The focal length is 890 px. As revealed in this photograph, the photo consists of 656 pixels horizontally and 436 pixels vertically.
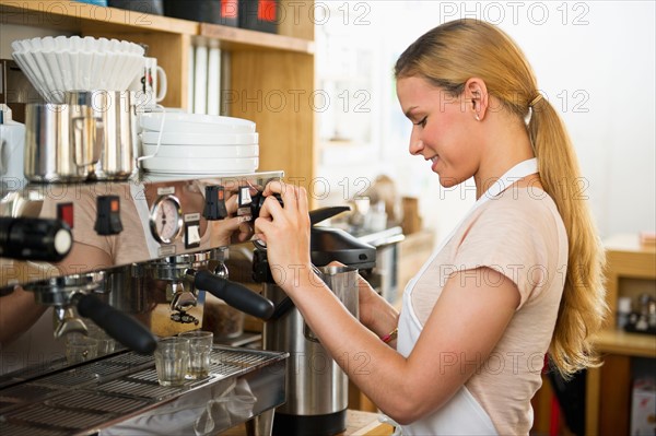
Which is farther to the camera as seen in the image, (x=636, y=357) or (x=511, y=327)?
(x=636, y=357)

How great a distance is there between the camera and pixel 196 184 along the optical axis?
1202 millimetres

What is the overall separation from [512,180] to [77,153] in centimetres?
61

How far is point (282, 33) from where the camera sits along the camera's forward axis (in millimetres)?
2125

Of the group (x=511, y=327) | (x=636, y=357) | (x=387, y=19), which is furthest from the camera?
(x=387, y=19)

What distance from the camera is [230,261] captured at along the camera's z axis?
168 centimetres

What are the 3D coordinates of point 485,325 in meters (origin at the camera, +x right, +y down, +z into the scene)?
(0.21, 0.14, 1.18)

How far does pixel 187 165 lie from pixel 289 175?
0.89m

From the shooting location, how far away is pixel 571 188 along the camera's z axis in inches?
51.7

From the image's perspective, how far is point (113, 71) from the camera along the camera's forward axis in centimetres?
127

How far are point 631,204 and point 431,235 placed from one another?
1072 millimetres

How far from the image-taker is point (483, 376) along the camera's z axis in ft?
4.19

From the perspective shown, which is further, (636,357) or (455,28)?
(636,357)

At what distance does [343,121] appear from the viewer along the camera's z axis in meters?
4.64

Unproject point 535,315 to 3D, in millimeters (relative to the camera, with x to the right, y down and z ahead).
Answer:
(298, 140, 1272)

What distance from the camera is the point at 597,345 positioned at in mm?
3133

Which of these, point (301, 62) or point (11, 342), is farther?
point (301, 62)

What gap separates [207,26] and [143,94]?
0.30 metres

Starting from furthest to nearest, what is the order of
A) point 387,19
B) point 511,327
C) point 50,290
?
point 387,19
point 511,327
point 50,290

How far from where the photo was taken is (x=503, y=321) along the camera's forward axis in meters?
1.20

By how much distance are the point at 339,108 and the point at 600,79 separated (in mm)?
1404

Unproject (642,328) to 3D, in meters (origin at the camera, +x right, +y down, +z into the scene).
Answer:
(1.14, 0.40, 3.20)

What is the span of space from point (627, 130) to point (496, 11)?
116 cm
